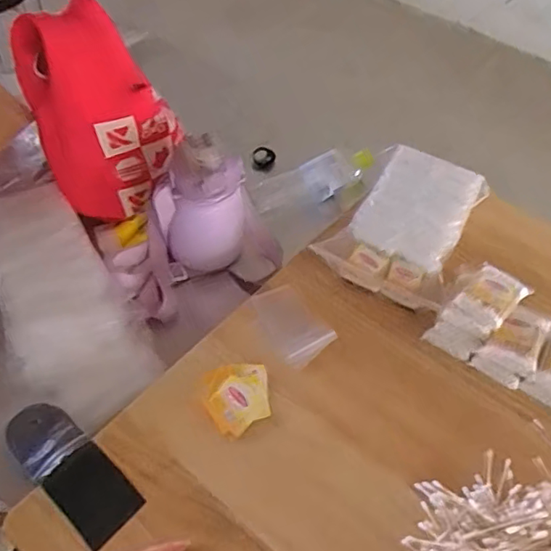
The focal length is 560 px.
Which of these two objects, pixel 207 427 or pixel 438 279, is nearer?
pixel 207 427

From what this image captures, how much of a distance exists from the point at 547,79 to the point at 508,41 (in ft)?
0.65

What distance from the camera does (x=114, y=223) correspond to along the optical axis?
790mm

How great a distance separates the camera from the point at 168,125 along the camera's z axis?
2.540 ft

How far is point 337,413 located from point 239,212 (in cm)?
28.8

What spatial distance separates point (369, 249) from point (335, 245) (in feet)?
0.14

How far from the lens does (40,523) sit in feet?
1.70

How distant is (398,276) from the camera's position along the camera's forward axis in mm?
690

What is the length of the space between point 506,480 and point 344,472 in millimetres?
168

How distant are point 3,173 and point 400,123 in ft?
5.83

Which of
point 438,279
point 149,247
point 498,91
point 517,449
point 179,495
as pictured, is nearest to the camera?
point 179,495

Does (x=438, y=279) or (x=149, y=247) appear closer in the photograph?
(x=438, y=279)

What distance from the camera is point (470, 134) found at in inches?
85.52

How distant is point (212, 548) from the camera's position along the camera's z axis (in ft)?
1.72

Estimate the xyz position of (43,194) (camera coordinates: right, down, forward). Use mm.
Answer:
(-309, -108, 746)

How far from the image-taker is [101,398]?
619mm

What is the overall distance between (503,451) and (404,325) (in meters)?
0.18

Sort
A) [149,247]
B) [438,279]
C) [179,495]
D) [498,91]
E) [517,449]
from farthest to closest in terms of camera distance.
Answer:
[498,91], [149,247], [438,279], [517,449], [179,495]

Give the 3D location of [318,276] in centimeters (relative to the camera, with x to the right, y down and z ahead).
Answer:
(5.4, 0.2, 70.9)

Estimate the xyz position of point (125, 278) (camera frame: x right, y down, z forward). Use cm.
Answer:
(-19.4, 0.4, 72.8)

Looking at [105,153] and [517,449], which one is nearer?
[517,449]

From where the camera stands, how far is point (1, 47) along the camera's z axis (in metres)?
1.58

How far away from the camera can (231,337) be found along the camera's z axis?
25.92 inches
